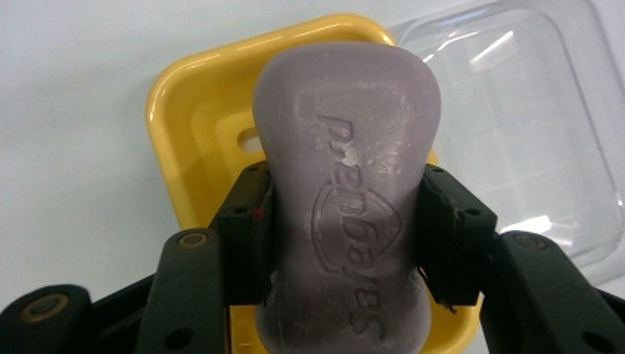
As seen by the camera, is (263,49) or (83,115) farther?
(83,115)

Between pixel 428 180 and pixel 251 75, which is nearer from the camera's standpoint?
pixel 428 180

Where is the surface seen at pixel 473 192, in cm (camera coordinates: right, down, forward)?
(7.5, 0.7, 14.8)

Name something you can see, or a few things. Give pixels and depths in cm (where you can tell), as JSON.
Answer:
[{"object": "yellow soap dish", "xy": [183, 126], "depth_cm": 12.8}, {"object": "clear plastic lid", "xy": [531, 133]}]

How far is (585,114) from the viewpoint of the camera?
15.1 centimetres

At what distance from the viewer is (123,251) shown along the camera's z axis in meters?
0.142

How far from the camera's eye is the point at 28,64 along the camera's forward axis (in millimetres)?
139

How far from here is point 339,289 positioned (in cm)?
7.8

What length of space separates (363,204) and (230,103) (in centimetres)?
8.6

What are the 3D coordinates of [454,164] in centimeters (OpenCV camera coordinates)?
(6.6, -0.6, 14.7)

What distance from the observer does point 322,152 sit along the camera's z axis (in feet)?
0.262

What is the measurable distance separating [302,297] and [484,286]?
1.68 inches

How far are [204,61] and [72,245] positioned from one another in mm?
103

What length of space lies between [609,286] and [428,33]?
147 mm

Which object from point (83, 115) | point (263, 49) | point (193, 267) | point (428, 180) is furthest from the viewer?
point (83, 115)

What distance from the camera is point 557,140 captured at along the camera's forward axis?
150 millimetres

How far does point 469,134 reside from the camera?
148mm

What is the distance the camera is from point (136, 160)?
0.143 m
